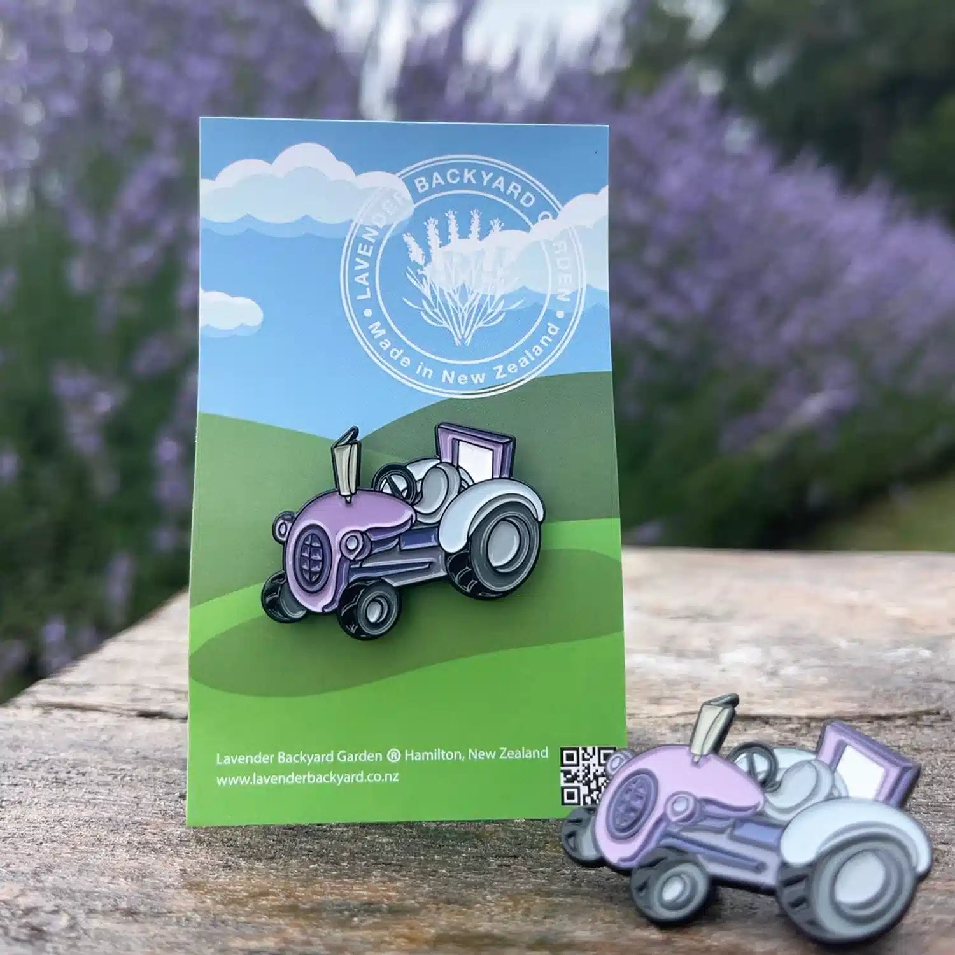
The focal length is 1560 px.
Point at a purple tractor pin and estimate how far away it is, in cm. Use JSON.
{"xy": [761, 828], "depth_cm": 15.6}
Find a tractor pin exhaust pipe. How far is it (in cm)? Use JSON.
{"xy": [347, 463], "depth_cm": 18.0}
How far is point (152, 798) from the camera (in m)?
0.192
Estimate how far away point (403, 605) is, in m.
0.182
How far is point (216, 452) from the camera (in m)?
0.181
